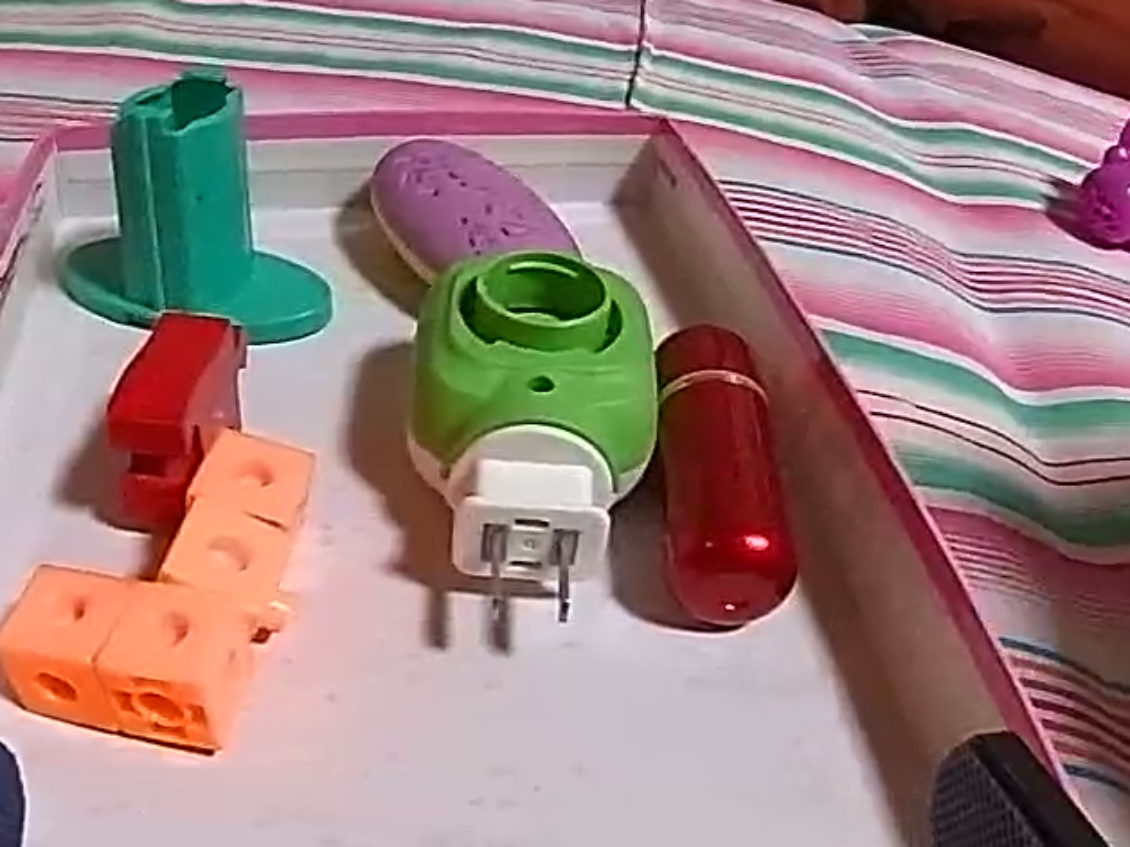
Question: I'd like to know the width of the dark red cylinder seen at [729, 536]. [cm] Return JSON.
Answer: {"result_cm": 2.3}

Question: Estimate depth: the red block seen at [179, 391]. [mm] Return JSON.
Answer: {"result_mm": 206}

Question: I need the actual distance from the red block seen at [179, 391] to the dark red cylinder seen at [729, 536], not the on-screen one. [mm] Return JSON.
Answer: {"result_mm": 107}

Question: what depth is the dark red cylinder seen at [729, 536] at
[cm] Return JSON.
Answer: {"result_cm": 19.9}

